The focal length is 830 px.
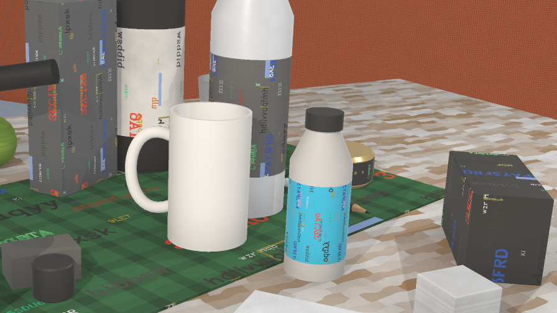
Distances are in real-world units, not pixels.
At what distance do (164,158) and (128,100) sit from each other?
75 millimetres

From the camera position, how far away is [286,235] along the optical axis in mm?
663

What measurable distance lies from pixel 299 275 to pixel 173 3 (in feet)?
1.137

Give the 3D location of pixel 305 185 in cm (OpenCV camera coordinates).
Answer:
(2.1, 2.3, 63.6)

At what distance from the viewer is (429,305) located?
0.572 meters

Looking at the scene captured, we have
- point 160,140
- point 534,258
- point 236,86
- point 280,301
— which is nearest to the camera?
point 280,301

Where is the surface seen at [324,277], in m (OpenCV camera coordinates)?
(0.036, 0.096, 0.655)

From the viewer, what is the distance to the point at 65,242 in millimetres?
635

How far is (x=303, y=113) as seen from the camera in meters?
1.216

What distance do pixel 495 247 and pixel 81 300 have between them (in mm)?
324

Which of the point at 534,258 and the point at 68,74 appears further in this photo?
the point at 68,74

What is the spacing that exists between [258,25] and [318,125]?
0.464 feet

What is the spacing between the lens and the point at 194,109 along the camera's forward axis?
2.378 ft

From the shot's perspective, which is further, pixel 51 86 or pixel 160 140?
pixel 160 140

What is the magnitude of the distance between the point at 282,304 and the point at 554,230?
0.357m

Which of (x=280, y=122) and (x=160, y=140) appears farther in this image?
(x=160, y=140)

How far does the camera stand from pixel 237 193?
27.27 inches

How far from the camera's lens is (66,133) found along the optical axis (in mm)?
792

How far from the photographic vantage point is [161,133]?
0.693m

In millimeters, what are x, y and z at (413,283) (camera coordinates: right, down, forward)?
(108, 102, 662)

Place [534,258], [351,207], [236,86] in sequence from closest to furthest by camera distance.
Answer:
[534,258], [236,86], [351,207]

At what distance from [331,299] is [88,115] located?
33.3 cm

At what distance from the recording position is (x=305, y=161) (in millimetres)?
634
